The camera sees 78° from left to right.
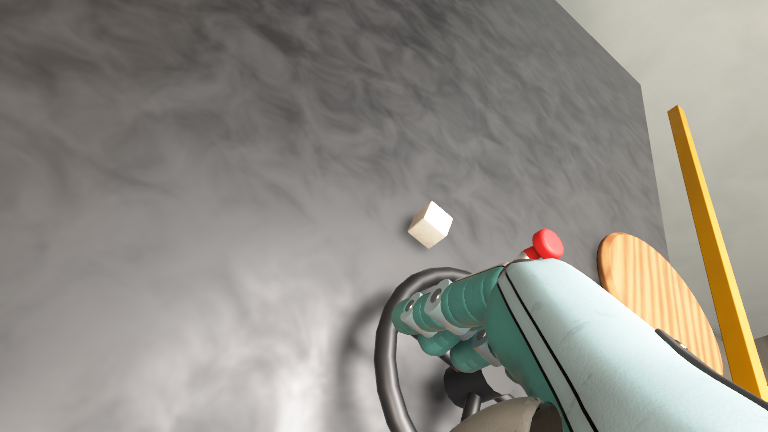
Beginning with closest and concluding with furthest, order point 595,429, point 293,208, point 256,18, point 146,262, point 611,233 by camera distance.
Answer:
point 595,429
point 146,262
point 293,208
point 256,18
point 611,233

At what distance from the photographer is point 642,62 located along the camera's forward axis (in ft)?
7.214

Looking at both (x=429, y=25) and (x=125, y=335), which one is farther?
(x=429, y=25)

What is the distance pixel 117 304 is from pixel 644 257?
724 millimetres

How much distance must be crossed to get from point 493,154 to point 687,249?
8.443ft

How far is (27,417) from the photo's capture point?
0.243 meters

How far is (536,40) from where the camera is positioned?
106.3 centimetres

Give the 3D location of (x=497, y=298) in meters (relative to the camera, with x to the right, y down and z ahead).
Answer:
(0.031, 0.023, 0.129)

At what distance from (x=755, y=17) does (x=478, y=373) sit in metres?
2.367

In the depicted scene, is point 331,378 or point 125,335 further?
point 331,378

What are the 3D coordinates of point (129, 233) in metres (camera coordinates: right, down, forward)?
(-0.173, 0.012, 0.321)

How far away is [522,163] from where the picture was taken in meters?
0.708

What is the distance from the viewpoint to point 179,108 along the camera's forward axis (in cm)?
40.0

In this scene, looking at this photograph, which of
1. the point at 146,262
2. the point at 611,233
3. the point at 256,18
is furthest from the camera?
the point at 611,233

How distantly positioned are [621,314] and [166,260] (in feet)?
0.985

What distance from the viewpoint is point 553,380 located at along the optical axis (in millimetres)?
94

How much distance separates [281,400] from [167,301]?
0.101 meters

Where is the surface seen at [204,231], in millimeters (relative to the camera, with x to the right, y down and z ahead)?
(-134, 12, 354)

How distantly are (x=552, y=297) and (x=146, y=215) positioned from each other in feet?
1.001

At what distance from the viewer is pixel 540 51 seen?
3.406ft

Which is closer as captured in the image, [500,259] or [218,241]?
[218,241]

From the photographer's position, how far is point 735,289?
85.8 centimetres

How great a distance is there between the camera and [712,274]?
0.899m
